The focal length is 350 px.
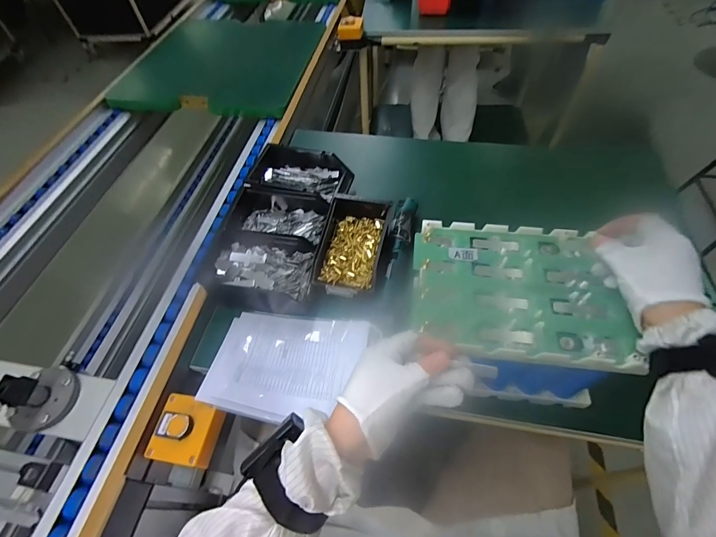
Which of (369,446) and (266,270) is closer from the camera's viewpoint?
(369,446)

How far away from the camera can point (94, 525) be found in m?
0.395

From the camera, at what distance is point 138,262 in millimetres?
1072

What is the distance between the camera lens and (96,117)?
865mm

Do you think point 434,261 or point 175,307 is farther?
point 175,307

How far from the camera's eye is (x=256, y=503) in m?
0.297

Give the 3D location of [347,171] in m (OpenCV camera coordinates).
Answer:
(-0.022, -0.192, 0.703)

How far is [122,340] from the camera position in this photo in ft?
3.227

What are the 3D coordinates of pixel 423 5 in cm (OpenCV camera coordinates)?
(21.5, -87.0, 117.4)

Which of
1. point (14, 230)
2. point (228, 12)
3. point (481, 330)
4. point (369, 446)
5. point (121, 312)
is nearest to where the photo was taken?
point (369, 446)

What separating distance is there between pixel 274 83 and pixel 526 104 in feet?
3.999

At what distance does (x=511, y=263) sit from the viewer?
17.22 inches

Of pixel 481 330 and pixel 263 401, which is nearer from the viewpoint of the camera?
pixel 481 330

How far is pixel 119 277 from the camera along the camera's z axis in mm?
1033

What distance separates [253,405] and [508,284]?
364 mm

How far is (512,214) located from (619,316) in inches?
61.95

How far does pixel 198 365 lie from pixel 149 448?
0.130m

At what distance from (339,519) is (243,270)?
1.210ft

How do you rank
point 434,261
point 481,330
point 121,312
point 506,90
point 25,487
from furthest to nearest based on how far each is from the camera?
point 506,90
point 121,312
point 25,487
point 434,261
point 481,330

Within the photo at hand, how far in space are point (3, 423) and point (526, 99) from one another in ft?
6.956

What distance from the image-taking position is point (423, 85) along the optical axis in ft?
5.170

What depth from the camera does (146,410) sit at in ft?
1.536

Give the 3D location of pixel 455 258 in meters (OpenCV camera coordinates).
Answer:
(0.122, -0.012, 0.444)
